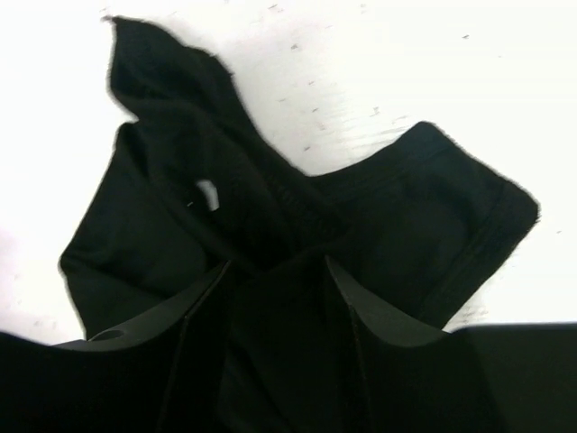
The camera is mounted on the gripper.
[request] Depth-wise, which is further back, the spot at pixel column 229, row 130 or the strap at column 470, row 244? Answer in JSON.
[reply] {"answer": "spot at pixel column 229, row 130"}
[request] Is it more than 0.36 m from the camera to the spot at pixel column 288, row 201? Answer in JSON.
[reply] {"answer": false}
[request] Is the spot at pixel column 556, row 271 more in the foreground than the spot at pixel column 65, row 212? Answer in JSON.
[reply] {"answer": true}
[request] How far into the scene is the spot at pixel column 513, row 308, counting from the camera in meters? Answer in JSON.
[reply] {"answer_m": 0.145}
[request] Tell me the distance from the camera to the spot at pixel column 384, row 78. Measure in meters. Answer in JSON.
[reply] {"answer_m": 0.151}
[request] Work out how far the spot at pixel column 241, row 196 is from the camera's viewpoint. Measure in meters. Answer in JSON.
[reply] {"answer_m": 0.166}
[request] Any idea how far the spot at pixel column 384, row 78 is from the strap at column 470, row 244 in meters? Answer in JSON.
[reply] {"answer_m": 0.077}
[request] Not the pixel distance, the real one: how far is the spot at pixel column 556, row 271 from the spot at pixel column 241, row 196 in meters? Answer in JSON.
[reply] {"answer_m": 0.135}
